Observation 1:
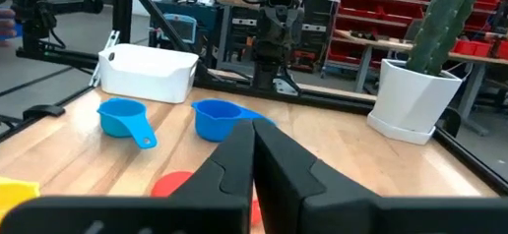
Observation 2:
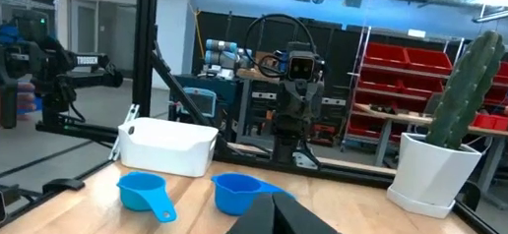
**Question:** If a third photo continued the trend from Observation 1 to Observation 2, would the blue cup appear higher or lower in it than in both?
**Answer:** Lower

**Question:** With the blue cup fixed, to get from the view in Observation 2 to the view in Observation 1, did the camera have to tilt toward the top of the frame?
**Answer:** No

